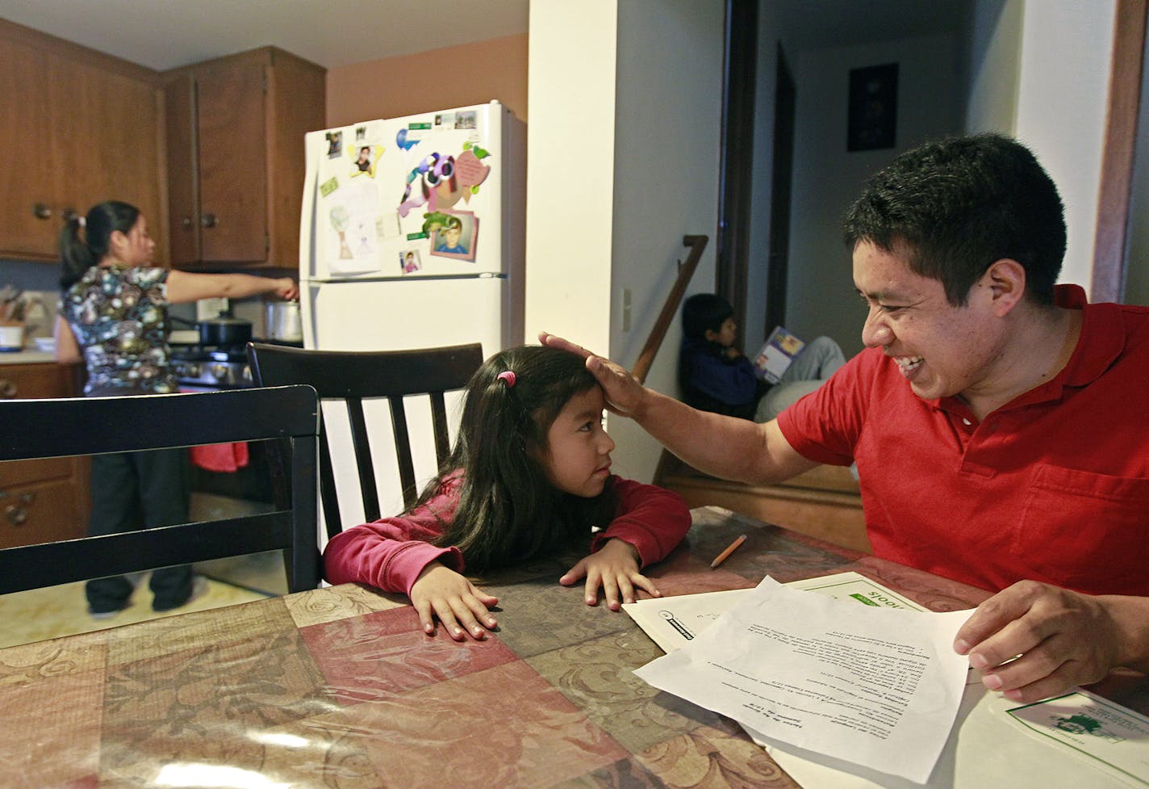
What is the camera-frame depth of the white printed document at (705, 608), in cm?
74.9
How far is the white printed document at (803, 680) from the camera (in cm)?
57.9
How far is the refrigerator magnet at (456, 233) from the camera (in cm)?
222.9
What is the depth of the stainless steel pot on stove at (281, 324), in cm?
324.8
